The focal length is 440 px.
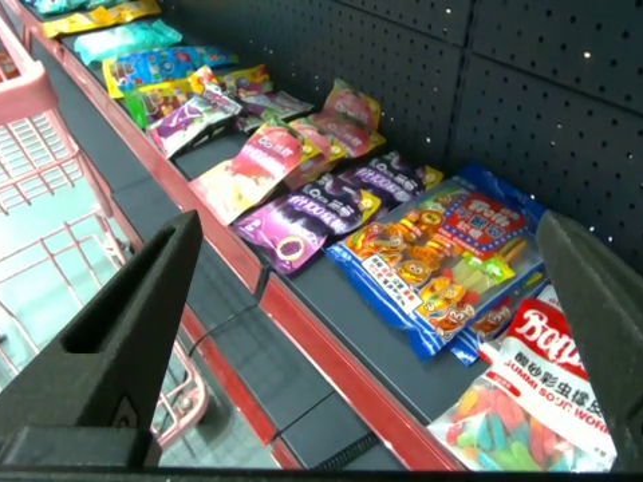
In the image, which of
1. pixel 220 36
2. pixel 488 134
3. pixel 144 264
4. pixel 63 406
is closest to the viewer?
pixel 63 406

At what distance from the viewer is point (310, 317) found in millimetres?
454

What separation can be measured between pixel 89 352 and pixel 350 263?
38.2 cm

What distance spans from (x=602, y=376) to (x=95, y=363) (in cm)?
10.1

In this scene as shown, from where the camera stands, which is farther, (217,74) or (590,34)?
(217,74)

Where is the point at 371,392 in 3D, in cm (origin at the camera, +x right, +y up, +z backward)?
(4.7, -13.9, -40.3)

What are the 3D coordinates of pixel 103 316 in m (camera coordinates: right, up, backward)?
(-0.042, -0.015, -0.088)

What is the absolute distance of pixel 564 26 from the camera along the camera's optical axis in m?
0.404

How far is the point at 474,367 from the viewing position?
398 millimetres

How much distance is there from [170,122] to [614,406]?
2.343 ft

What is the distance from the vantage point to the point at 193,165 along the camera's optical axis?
655mm

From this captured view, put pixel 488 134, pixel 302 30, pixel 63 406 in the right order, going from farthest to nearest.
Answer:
pixel 302 30 → pixel 488 134 → pixel 63 406

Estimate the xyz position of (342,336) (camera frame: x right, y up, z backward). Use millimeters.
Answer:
(22, -95, -437)

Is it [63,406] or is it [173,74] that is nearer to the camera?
[63,406]

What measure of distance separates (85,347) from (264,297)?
419 millimetres

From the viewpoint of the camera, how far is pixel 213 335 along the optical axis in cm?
93.6

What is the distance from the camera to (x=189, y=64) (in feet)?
2.860

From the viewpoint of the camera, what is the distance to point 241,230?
1.752 ft

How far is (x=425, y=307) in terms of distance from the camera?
404 millimetres

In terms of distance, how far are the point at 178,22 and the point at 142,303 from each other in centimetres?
121.4

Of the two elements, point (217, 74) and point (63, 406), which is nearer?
point (63, 406)

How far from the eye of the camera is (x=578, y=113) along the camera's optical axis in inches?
16.92

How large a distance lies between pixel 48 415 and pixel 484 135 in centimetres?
55.1
